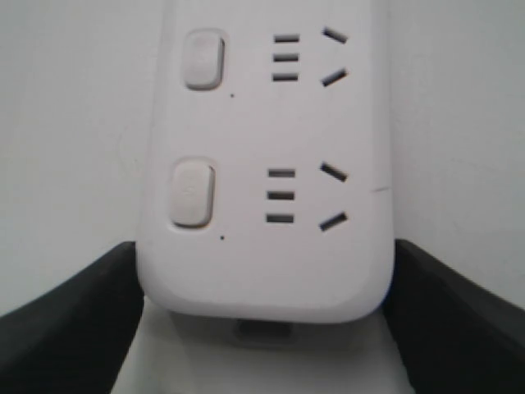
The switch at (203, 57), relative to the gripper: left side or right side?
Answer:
I'd say left.
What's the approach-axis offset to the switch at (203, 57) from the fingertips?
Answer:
That'd be 26 mm.
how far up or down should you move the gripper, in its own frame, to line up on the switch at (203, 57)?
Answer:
The gripper should go 63 mm up.
